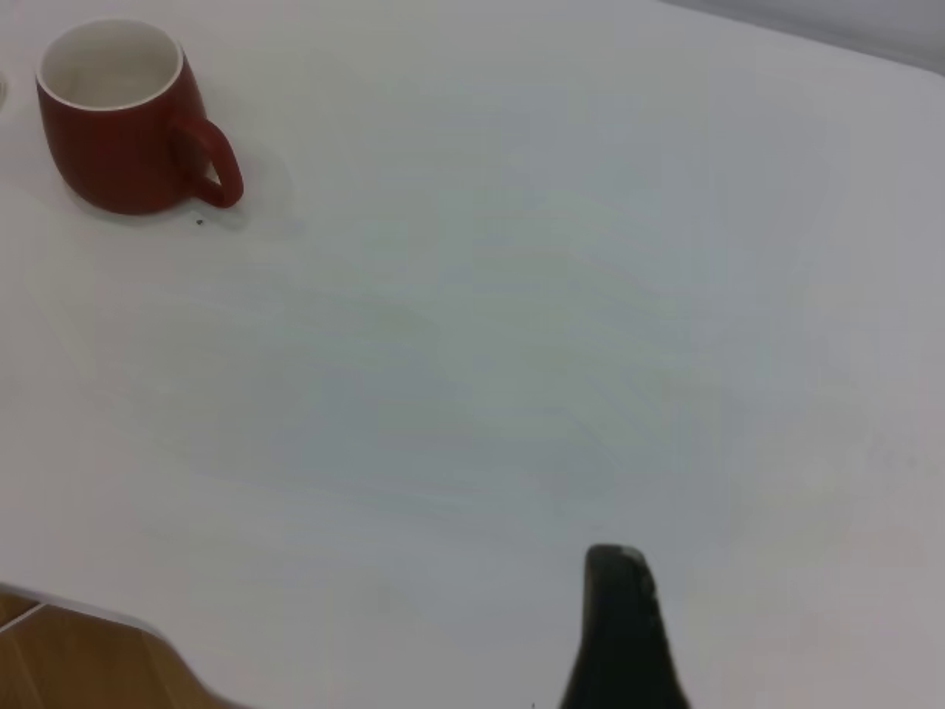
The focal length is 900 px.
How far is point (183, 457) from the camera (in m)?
0.490
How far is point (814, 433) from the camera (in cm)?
53.1
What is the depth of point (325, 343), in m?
0.534
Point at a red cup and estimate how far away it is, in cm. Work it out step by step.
Position in the image: (126, 126)
Edges: (55, 165), (199, 93)
Size in the image = √((199 − 55)² + (165 − 93)²) = 161 px
Actual size ≈ 9.5 cm
Distance from the camera = focal length × actual size / size in the image = 900 × 9.5 / 161 = 53.1 cm
